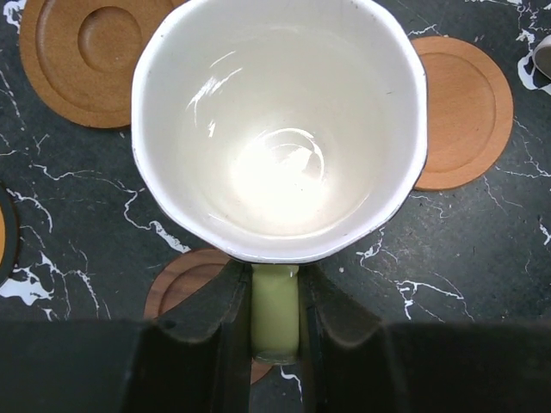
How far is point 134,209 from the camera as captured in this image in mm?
234

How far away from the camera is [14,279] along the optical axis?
0.240 m

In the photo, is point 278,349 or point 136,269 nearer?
point 278,349

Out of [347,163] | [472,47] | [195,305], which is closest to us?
[195,305]

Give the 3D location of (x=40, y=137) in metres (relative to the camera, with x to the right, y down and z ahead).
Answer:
(-0.150, -0.044, 0.238)

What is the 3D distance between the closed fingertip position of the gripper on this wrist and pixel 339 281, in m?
0.090

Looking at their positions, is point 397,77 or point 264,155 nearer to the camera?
point 397,77

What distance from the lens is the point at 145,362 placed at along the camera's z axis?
3.3 centimetres

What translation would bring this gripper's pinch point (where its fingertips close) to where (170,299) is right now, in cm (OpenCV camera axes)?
(-6.3, 3.8, 7.7)

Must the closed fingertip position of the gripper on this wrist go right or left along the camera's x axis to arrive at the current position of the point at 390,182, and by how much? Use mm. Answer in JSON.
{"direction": "right", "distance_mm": 32}

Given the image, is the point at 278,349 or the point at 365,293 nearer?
the point at 278,349

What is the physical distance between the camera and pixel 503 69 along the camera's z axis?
21.8 centimetres

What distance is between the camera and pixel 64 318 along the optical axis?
0.780 feet

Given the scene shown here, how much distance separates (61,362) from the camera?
32 mm

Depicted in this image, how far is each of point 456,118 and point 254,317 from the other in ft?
0.575

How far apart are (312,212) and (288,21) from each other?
0.056 m

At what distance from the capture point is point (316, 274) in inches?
4.34

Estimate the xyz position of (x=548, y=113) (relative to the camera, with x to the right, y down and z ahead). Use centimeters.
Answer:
(16.2, -5.5, 21.6)

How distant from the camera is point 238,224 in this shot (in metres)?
0.113

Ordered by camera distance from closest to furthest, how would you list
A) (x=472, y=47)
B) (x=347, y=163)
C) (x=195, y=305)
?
(x=195, y=305)
(x=347, y=163)
(x=472, y=47)

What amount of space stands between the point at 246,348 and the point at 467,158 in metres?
0.184

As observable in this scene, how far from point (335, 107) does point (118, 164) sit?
16.7cm

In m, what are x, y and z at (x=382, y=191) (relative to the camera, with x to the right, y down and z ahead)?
(0.030, -0.004, 0.102)

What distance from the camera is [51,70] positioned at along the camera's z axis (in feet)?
0.748

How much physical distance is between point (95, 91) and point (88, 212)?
0.075 m

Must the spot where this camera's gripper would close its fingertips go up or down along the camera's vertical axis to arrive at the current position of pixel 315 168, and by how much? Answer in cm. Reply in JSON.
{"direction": "up", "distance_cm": 3.2}

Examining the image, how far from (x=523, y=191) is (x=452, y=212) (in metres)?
0.043
